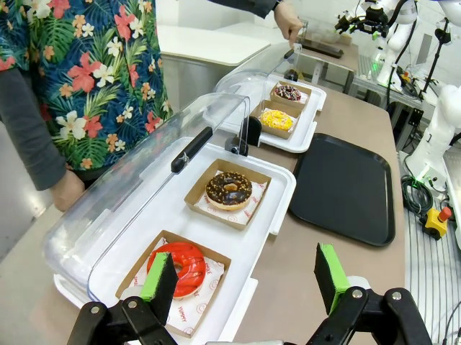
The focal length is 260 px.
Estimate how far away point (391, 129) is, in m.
0.84
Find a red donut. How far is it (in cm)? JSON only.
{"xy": [186, 255], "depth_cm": 39.2}
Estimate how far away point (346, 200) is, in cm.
56.5
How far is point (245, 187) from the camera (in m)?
0.53
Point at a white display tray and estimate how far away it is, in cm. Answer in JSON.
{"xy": [297, 144], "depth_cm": 69.3}
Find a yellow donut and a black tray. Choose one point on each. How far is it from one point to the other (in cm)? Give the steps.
Yellow donut: pixel (276, 118), depth ≈ 72.7 cm
Black tray: pixel (343, 192), depth ≈ 58.2 cm
Offset across the image ≈ 24.4 cm
Depth offset = 72.7 - 58.2 = 14.5 cm
Straight-line distance = sqrt(offset across the image^2 + depth offset^2) = sqrt(24.4^2 + 14.5^2) = 28.4 cm
